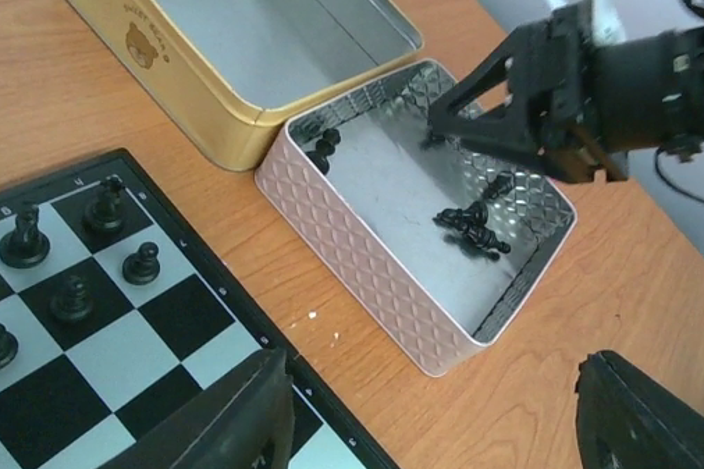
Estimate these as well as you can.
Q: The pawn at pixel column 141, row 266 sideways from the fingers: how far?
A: 0.132 m to the left
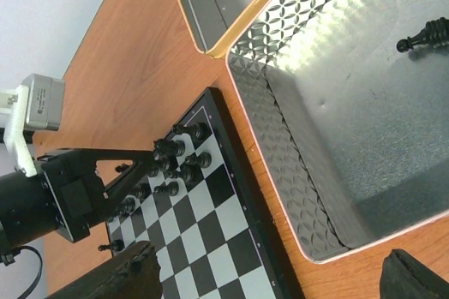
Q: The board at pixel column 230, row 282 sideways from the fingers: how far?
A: 0.037 m to the left
